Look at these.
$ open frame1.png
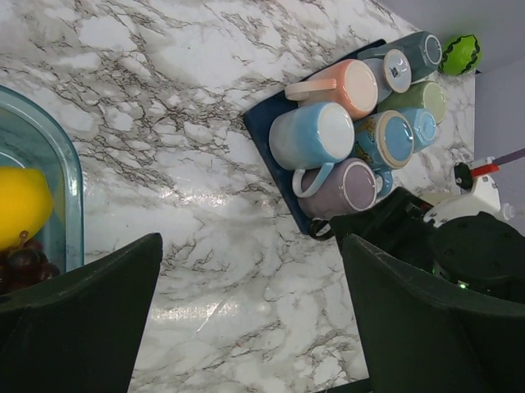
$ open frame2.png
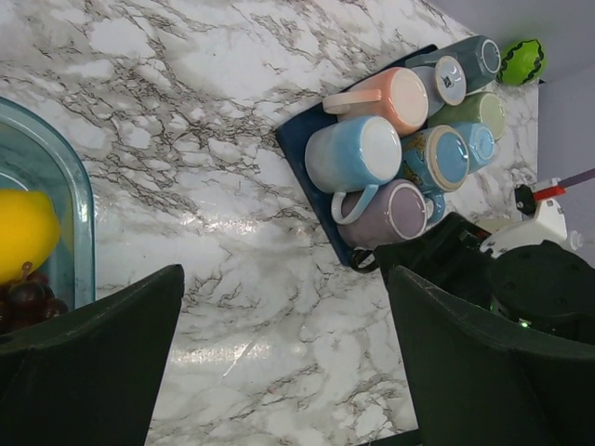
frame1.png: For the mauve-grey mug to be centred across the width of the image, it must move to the left.
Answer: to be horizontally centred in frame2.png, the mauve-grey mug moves left.
